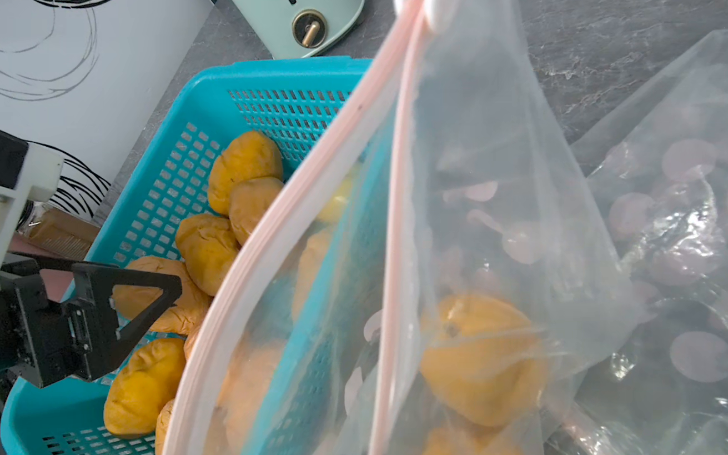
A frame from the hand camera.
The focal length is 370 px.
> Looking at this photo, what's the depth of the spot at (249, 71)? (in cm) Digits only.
34.5
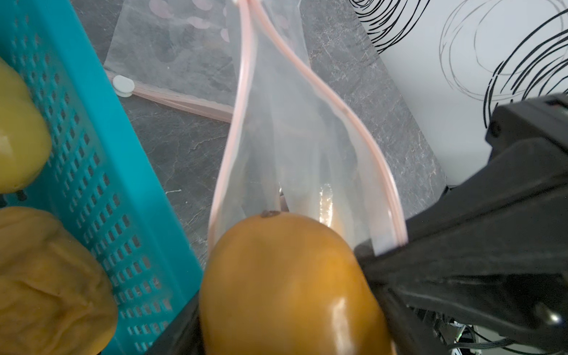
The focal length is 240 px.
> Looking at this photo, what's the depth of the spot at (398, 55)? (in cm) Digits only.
57.2
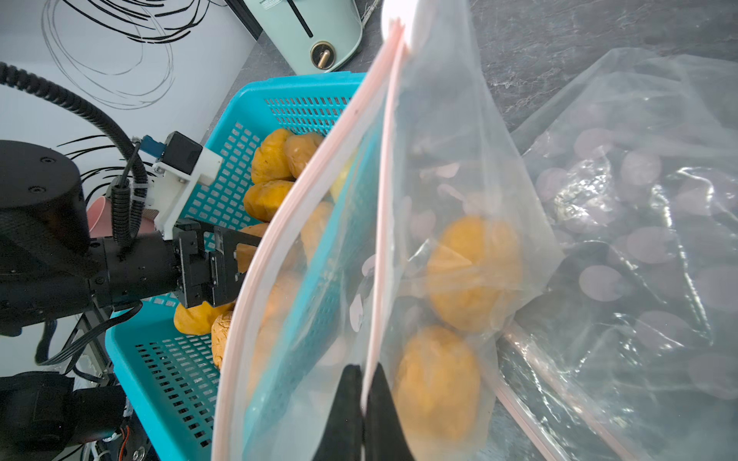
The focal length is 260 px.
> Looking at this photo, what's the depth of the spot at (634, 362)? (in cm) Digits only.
17.6
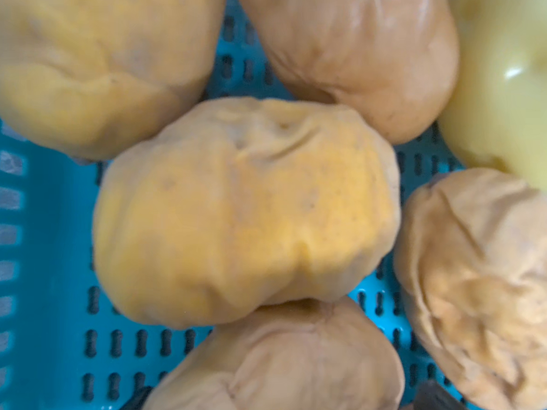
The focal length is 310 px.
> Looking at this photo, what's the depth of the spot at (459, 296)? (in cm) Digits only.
9.6
